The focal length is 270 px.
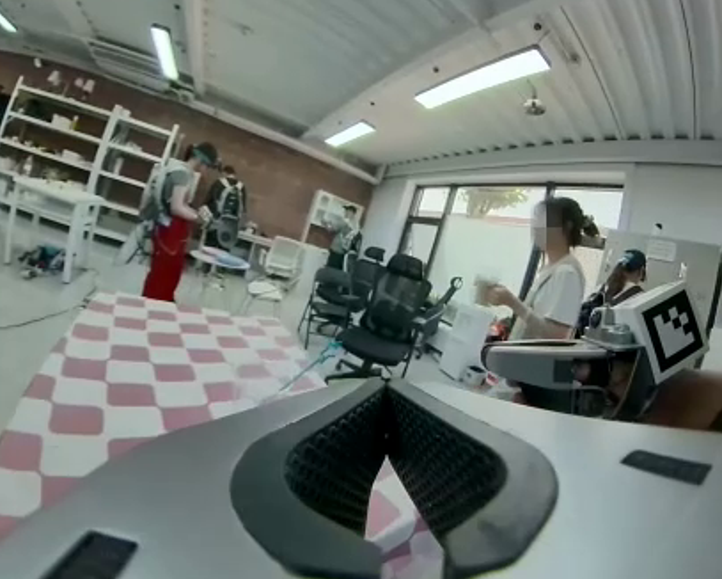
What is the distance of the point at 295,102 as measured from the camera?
11.188 ft

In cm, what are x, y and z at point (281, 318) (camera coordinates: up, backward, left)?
(-36.8, -326.4, 97.2)

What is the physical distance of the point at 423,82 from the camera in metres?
2.161

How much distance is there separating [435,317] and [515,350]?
7.293 ft

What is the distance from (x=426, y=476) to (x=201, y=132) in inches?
208.14

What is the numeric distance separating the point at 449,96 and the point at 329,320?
8.225 ft

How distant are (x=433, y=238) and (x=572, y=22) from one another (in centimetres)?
348.6

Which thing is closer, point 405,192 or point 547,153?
point 547,153

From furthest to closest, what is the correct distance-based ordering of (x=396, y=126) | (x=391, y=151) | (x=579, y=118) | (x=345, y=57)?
(x=391, y=151) > (x=396, y=126) > (x=345, y=57) > (x=579, y=118)

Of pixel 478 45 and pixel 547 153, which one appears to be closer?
pixel 478 45

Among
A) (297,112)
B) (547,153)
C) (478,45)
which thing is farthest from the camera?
(297,112)

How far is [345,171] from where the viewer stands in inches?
194.98

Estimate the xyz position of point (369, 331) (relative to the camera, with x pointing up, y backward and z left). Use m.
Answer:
(-0.362, -2.329, -0.074)

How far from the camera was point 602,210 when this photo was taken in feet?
7.229

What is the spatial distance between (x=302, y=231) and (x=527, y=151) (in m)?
3.986

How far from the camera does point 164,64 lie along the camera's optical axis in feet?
7.120

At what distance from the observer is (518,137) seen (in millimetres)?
2539

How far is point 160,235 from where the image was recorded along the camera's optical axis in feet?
5.697

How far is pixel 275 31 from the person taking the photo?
74.19 inches

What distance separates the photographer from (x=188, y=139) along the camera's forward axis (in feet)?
12.029

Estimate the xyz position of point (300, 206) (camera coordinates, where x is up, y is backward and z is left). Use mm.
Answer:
(1531, -4839, 1157)

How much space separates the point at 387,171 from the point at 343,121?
1.556 meters

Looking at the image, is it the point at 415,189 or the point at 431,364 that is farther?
the point at 415,189
